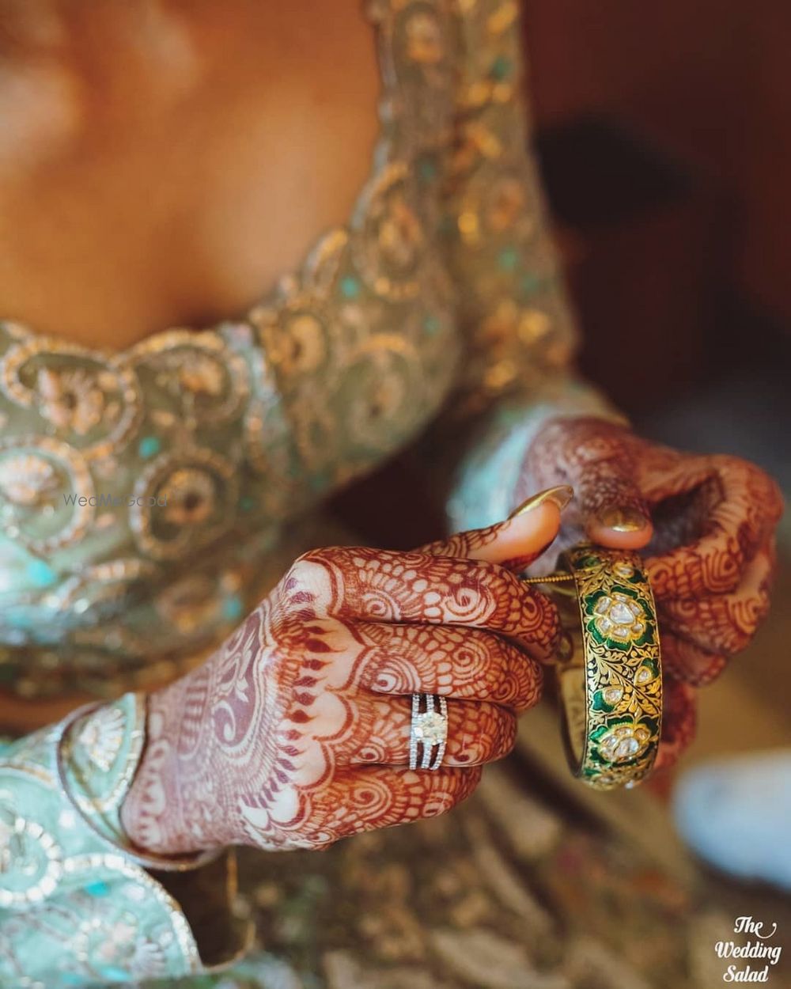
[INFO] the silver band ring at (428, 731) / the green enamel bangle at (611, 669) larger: green enamel bangle
